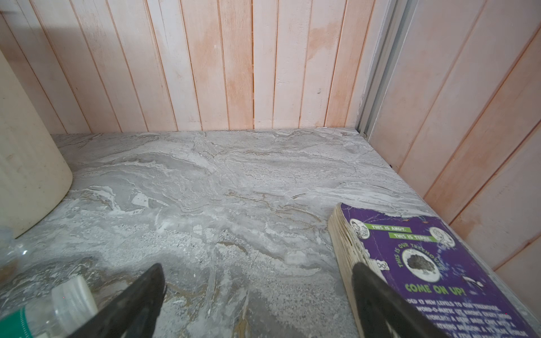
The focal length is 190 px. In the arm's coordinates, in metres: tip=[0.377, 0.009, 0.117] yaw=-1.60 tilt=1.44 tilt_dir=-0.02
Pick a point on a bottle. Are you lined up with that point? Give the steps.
Bottle: at (61, 318)
Going straight down, the gripper lands: below the picture
Offset right in the picture ≈ -0.150 m
Offset up in the picture ≈ 0.009 m
Picture right, in the arm's axes = (cos(yaw), sin(yaw)) = (cos(-1.60), sin(-1.60)) = (-0.029, -1.000)
Picture up, in the arm's axes = (-sin(yaw), cos(yaw)) = (1.000, -0.029)
Move = offset right × picture right + offset up × picture up = -0.150 × (-0.029, -1.000) + 0.009 × (1.000, -0.029) = (0.013, 0.150) m
Goal = tip + move = (0.377, 0.009) + (0.013, 0.150) = (0.390, 0.159) m
Length of the move = √(0.013² + 0.150²) = 0.151 m
Lined up (within 0.02 m)? 0.151 ≥ 0.02, so no
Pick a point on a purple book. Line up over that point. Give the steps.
Purple book: at (423, 262)
Going straight down, the gripper lands: below the picture
Offset right in the picture ≈ 0.157 m
Offset up in the picture ≈ 0.050 m
Picture right, in the arm's axes = (cos(yaw), sin(yaw)) = (cos(-1.60), sin(-1.60)) = (-0.029, -1.000)
Picture up, in the arm's axes = (-sin(yaw), cos(yaw)) = (1.000, -0.029)
Move = offset right × picture right + offset up × picture up = 0.157 × (-0.029, -1.000) + 0.050 × (1.000, -0.029) = (0.045, -0.158) m
Goal = tip + move = (0.377, 0.009) + (0.045, -0.158) = (0.422, -0.149) m
Length of the move = √(0.045² + (-0.158)²) = 0.164 m
Lined up before moving (within 0.02 m)? 0.164 ≥ 0.02, so no
